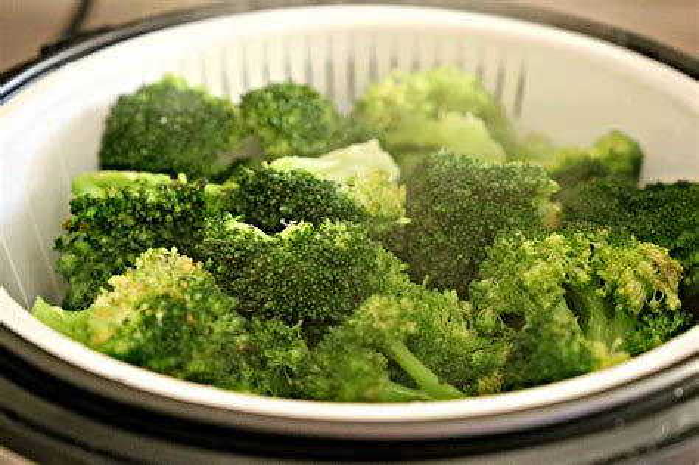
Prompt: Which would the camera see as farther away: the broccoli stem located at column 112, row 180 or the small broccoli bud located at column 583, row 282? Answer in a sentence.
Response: My answer is the broccoli stem.

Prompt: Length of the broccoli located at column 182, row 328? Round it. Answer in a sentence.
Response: I'd guess 0.07 m.

